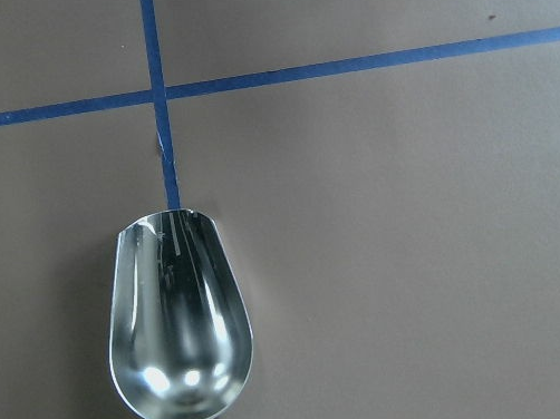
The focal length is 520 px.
Input: Where along the depth axis is the spot at column 262, row 364, counting from the camera?
Output: ~38.8 centimetres
Input: Estimate, in the real 3D scene, the distance from the spot at column 119, row 62 to the spot at column 351, row 2.
Output: ~18.3 centimetres
Input: I'd like the distance from the camera to the spot at column 351, row 2.
Output: ~39.1 centimetres
Input: What distance separates the spot at column 368, row 51 from the camera?
Output: ~39.0 centimetres
